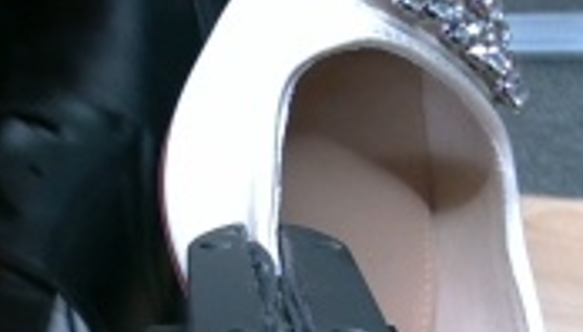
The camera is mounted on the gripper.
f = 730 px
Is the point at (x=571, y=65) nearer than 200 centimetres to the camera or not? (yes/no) yes
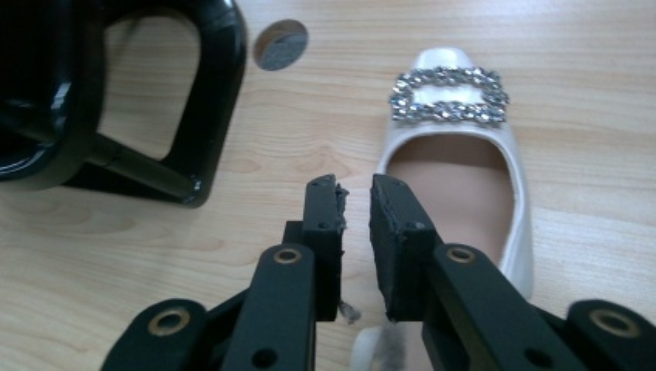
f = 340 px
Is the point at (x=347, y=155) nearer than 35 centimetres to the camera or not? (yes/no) yes
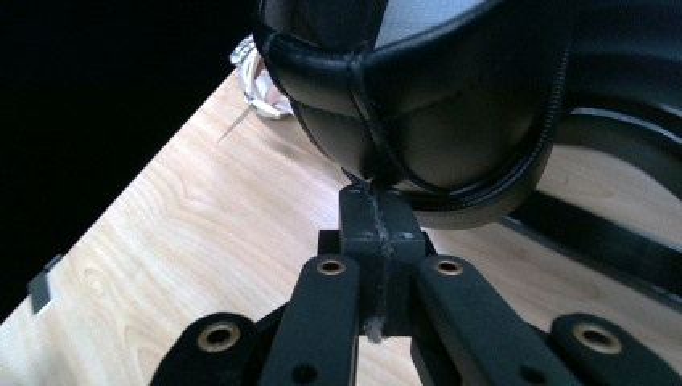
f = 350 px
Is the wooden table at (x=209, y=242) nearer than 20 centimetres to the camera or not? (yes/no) no
